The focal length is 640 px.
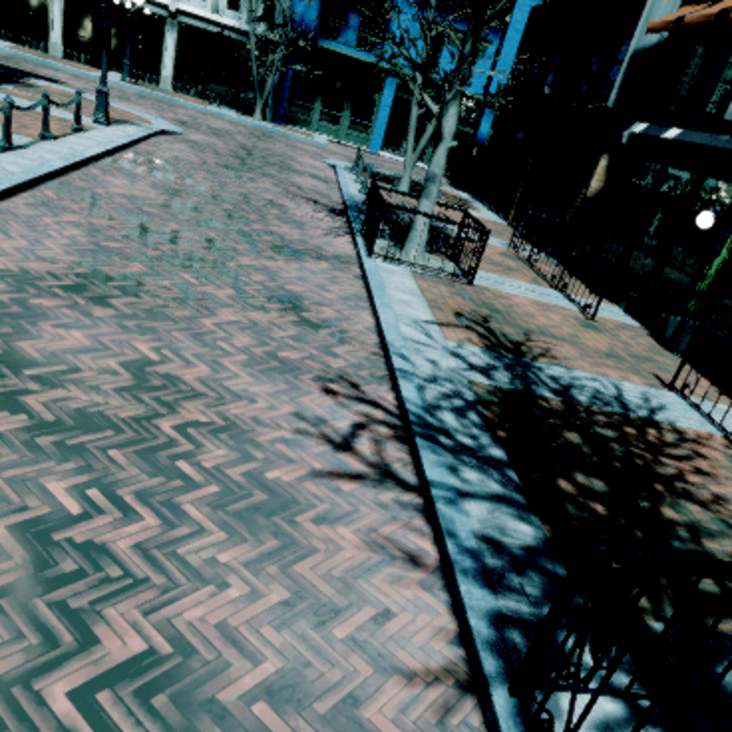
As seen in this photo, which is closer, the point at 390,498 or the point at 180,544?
the point at 180,544

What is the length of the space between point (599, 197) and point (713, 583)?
46.5ft

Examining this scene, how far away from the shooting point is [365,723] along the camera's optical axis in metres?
3.01

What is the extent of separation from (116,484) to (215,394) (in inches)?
64.3

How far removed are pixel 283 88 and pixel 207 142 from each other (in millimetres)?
13400

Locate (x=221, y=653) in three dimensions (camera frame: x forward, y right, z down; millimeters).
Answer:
(3200, -744, 1499)

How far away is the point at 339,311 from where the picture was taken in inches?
352

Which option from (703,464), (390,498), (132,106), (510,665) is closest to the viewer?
(510,665)

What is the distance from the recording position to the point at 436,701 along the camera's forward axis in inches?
128

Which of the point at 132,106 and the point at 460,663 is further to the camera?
the point at 132,106

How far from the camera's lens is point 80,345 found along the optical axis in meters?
5.99

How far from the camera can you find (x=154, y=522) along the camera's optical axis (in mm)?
4003

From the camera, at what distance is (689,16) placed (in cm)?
1341

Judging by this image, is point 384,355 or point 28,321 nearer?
point 28,321

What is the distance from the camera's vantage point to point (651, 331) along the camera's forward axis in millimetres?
12688

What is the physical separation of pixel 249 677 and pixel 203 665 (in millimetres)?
238

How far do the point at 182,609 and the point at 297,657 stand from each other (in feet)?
2.25

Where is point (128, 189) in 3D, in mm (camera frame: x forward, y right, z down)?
(12114, -4281, -3116)

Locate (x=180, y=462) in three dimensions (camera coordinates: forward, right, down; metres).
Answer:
(4.67, -1.35, 0.73)

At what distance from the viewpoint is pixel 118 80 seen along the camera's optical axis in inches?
1183

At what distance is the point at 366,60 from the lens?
106ft

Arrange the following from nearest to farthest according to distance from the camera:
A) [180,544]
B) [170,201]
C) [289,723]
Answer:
[289,723], [180,544], [170,201]

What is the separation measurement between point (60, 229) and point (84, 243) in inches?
21.5
